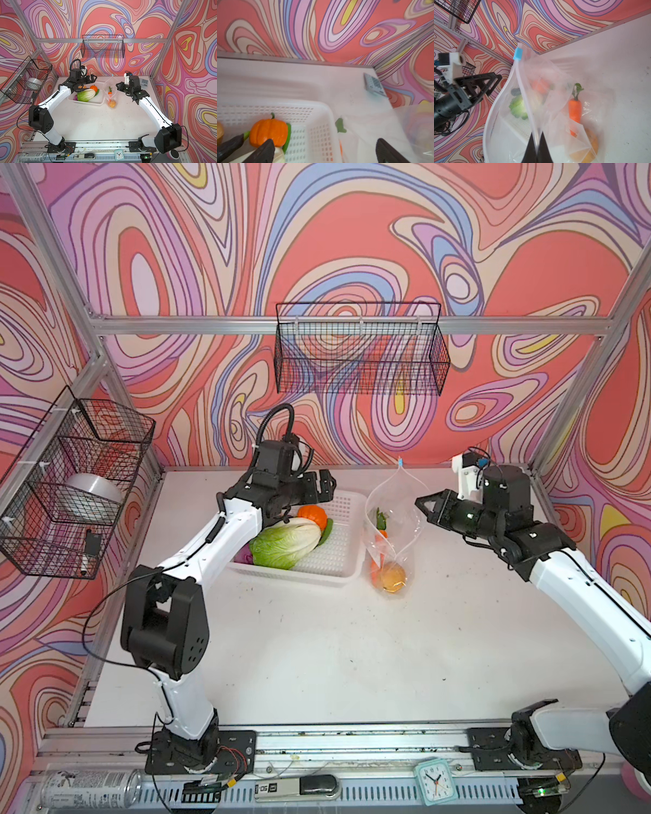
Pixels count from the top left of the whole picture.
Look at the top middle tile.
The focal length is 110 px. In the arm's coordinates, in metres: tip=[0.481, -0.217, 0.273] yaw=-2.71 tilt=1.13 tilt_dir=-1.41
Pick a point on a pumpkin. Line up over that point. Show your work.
Pumpkin: at (268, 133)
Where the gripper would land: (281, 155)
Offset right in the picture: about -0.034 m
Offset up in the picture: about 0.034 m
Picture right, in the arm's axes = (cos(yaw), sin(yaw)) = (cos(-2.71), sin(-2.71)) = (-0.908, -0.418)
Picture up, in the arm's axes = (-sin(yaw), cos(yaw)) = (0.418, -0.908)
Move = offset right * picture right + offset up * picture up = -0.034 * (-0.908, -0.418) + 0.034 * (0.418, -0.908) = (0.045, -0.017) m
New position = tip + move = (0.481, -0.217) + (0.045, -0.017) = (0.526, -0.234) m
Length of the move = sqrt(0.045^2 + (-0.017)^2) = 0.048 m
Lined up to begin with (within 0.02 m)? 0.048 >= 0.02, so no
